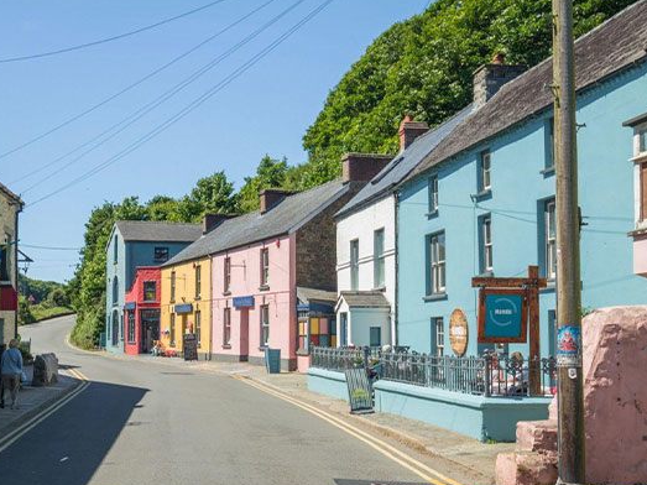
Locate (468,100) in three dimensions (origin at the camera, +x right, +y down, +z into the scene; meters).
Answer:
(7.55, -7.49, 51.35)

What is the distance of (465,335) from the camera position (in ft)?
65.9

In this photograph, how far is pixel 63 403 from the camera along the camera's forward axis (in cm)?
2488

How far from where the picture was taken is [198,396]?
2802 cm

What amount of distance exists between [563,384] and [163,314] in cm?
5470

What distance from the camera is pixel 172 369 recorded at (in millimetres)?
45916

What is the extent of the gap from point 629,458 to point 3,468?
29.1 feet

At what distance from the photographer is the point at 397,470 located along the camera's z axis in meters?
14.2

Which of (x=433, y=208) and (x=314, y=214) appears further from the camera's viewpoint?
(x=314, y=214)

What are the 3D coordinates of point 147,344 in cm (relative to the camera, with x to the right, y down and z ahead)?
(-1284, 748, 6741)

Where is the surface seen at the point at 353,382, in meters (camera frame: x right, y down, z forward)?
(0.73, 3.60, 24.16)

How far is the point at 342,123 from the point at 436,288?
42166mm

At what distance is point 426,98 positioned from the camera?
2080 inches

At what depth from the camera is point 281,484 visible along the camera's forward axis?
1245 cm

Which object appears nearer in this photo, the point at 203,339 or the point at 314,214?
the point at 314,214

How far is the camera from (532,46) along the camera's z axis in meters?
44.6

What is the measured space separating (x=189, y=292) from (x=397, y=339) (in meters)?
27.1

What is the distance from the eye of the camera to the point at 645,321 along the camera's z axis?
509 inches

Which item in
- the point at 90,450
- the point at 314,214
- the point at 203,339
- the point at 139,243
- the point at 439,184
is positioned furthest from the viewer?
the point at 139,243

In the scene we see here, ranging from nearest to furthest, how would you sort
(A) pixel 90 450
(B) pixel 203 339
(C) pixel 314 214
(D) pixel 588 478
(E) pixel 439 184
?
(D) pixel 588 478, (A) pixel 90 450, (E) pixel 439 184, (C) pixel 314 214, (B) pixel 203 339

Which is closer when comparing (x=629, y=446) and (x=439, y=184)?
(x=629, y=446)

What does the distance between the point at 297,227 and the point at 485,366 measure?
25.9 m

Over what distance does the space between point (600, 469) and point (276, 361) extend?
3107 centimetres
